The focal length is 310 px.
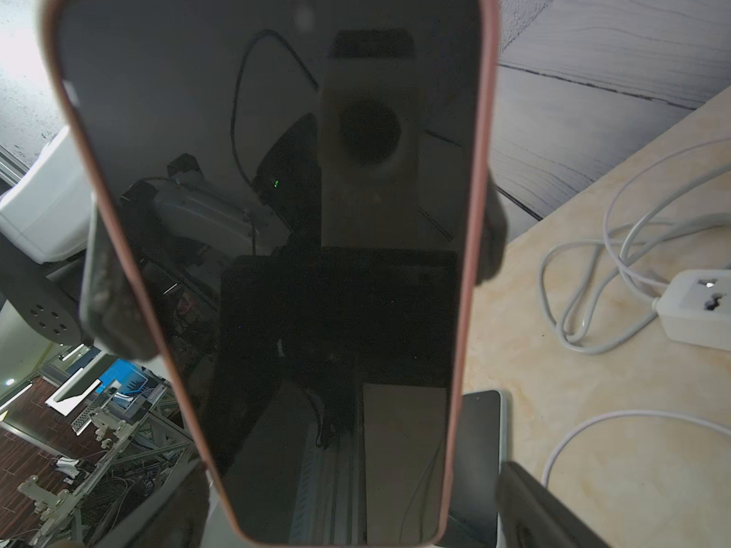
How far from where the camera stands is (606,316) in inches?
12.27

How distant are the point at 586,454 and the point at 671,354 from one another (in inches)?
4.05

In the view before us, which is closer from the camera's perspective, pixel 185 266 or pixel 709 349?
pixel 185 266

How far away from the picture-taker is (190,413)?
0.08 metres

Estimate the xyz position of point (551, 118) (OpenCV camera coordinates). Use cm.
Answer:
(28.1, -21.9, 48.6)

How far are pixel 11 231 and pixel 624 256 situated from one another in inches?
21.74

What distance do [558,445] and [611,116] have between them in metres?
0.46

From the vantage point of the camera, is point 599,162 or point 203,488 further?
point 599,162

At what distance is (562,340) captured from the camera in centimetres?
31.4

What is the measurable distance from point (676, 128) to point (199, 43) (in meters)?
0.59

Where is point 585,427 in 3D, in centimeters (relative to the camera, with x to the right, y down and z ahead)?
(18.4, 12.0, 25.7)

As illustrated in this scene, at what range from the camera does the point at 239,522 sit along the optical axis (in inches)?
3.63

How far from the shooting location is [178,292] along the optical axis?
69mm

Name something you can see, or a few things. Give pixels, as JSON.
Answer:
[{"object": "white strip", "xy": [728, 308]}, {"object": "dark screen", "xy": [281, 237]}]

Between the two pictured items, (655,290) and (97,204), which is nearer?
(97,204)

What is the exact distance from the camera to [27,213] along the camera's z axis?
0.23m

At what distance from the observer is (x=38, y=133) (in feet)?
1.65

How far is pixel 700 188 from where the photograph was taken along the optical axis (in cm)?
34.1
